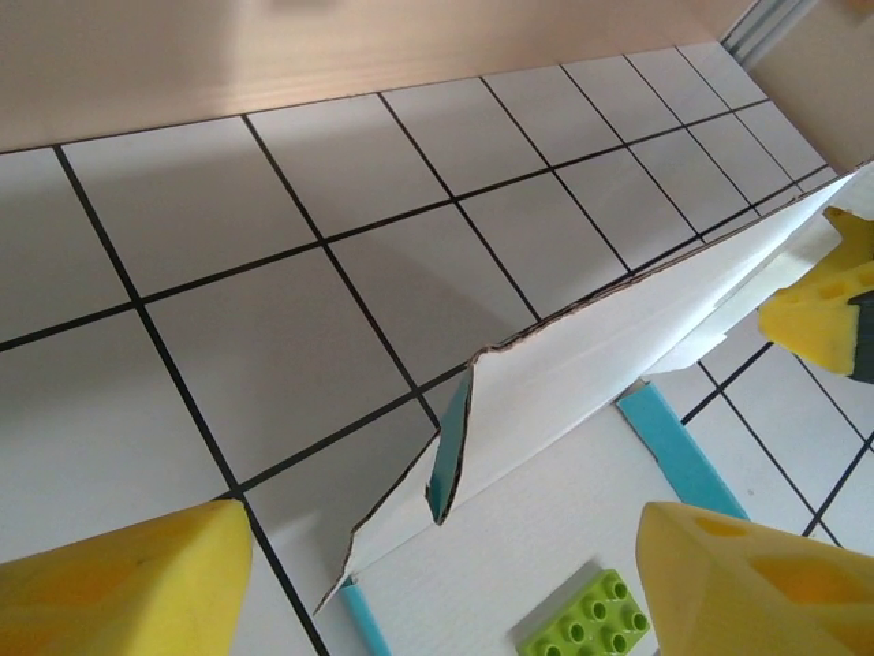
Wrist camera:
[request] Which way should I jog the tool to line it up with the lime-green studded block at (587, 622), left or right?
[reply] Right
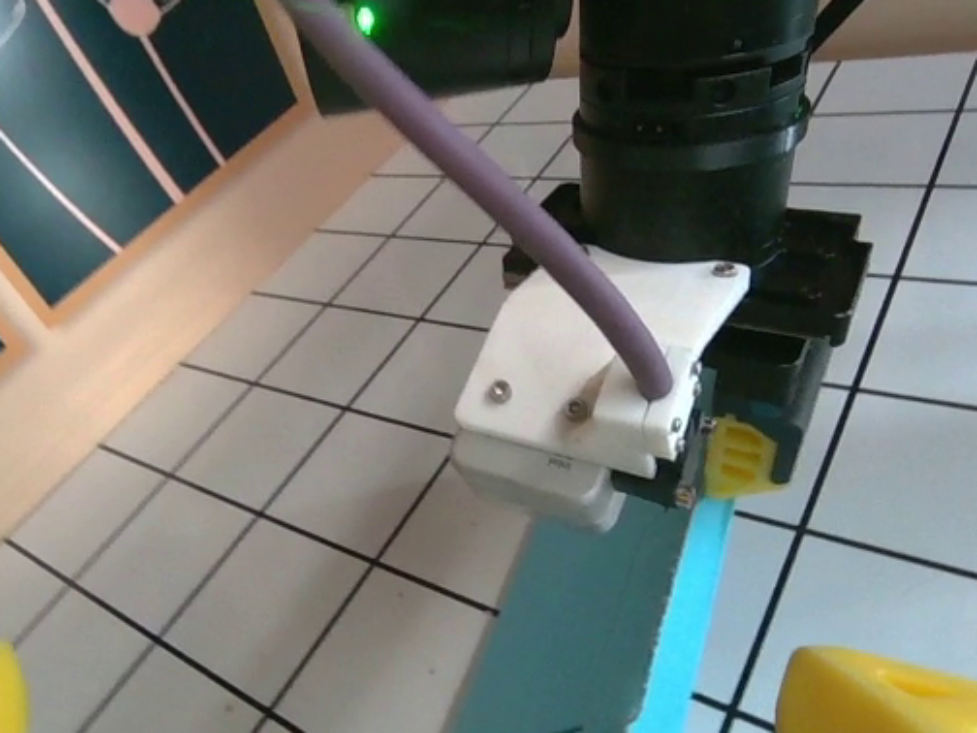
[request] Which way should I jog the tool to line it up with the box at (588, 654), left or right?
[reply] Right
